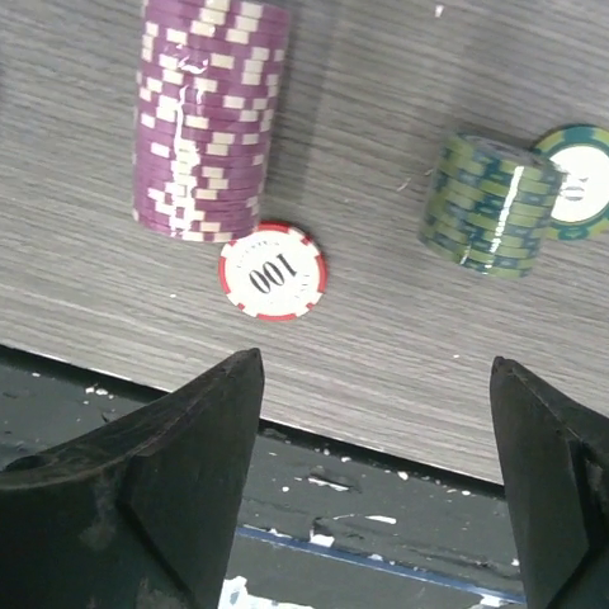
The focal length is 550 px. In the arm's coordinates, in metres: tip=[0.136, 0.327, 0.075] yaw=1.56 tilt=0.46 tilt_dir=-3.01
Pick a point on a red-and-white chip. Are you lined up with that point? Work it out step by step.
Red-and-white chip: at (274, 272)
Where the gripper would land: (388, 279)
Offset right in the image ≈ -0.043 m
Offset up in the image ≈ 0.003 m
Image right, in the arm's axes = (cos(yaw), sin(yaw)) = (cos(1.56), sin(1.56)) = (0.011, 1.000)
Image up, in the arm's axes = (-sin(yaw), cos(yaw)) = (-1.000, 0.011)
Move = offset right × image right + offset up × image up = -0.043 × (0.011, 1.000) + 0.003 × (-1.000, 0.011) = (-0.003, -0.043) m
Goal = tip + move = (0.136, 0.327) + (-0.003, -0.043) = (0.133, 0.284) m
Length of the move = √((-0.003)² + (-0.043)²) = 0.043 m
Lined up (within 0.02 m)? 0.043 ≥ 0.02, so no
